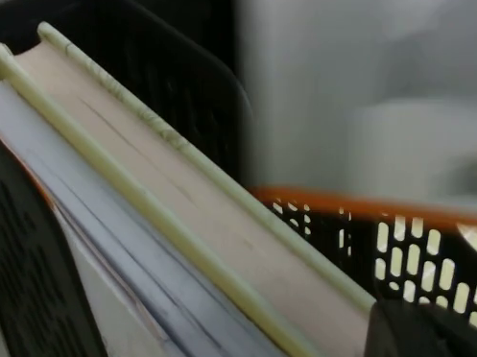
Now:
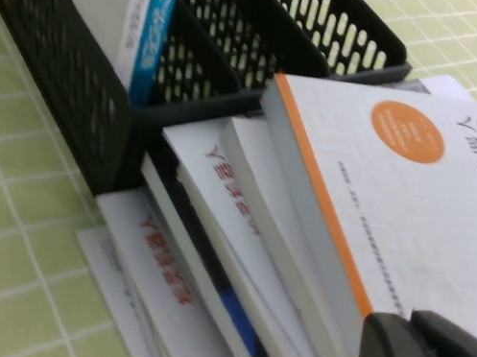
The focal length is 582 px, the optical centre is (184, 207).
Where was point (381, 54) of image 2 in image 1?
out of view
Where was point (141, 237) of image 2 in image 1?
out of view
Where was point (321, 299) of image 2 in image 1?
out of view
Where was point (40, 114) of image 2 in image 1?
out of view
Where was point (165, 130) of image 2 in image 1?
out of view
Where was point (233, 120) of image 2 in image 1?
out of view
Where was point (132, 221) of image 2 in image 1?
out of view
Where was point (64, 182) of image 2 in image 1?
out of view
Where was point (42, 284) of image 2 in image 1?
out of view
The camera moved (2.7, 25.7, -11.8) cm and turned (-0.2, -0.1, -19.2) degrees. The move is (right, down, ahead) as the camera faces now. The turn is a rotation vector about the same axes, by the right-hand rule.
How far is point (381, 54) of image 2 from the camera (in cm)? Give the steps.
Match in image 1: out of view, so can't triangulate
Depth ≈ 49.4 cm
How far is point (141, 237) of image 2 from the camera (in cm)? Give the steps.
Match in image 1: out of view, so can't triangulate
Depth ≈ 39.3 cm
